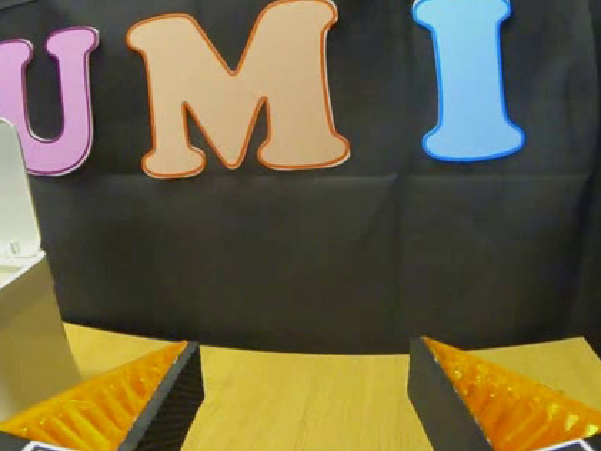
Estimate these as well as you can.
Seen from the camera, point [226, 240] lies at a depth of 29.1 inches.
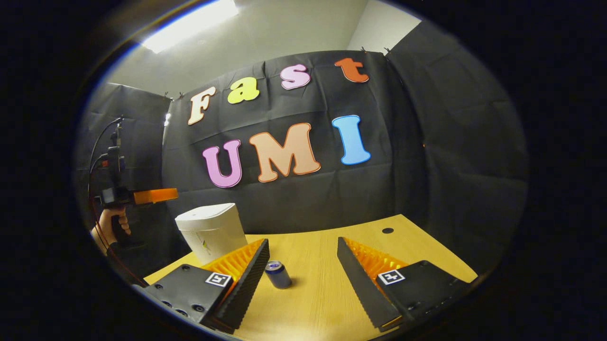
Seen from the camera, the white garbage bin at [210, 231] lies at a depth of 15.1 inches.
